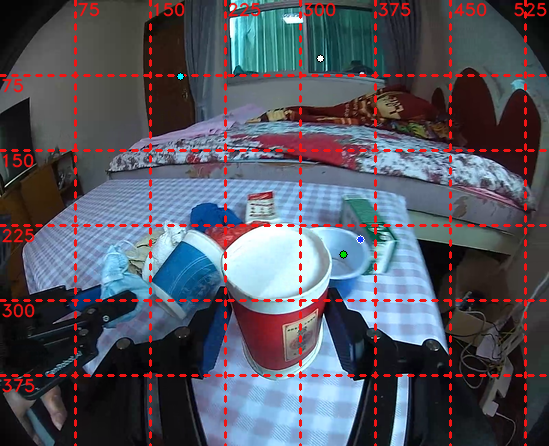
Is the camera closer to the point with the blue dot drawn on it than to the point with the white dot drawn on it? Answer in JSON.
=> {"answer": true}
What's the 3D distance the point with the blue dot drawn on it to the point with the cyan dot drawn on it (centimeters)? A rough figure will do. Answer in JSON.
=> {"answer_cm": 257}
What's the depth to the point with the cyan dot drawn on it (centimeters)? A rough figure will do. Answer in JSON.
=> {"answer_cm": 166}
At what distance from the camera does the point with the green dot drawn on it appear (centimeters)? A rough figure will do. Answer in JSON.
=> {"answer_cm": 24}
